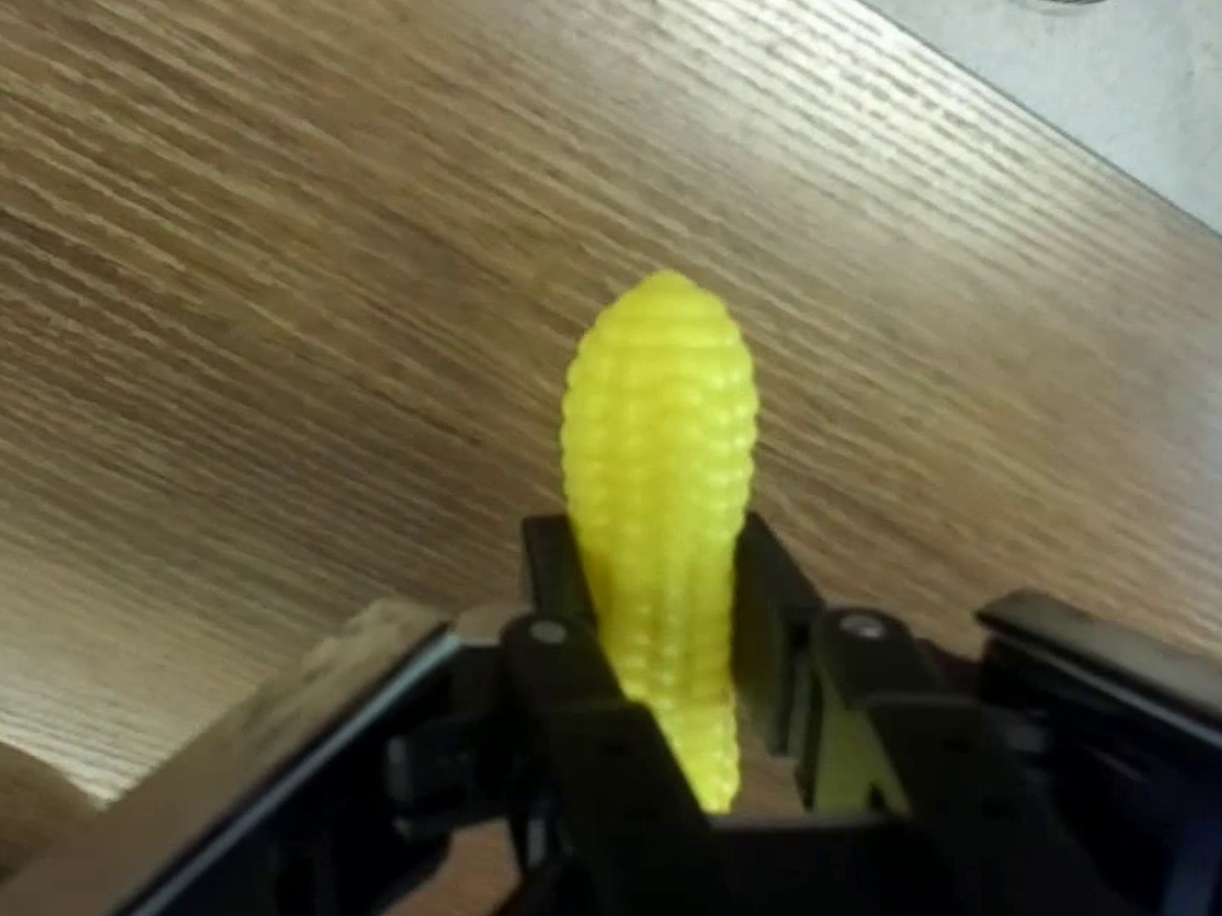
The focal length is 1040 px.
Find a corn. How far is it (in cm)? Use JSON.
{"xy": [662, 445], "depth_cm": 15.2}
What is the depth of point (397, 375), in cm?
23.2
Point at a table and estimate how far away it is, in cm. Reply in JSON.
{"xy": [142, 431], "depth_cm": 23.2}
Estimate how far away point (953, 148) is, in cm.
22.7
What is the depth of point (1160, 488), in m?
0.262
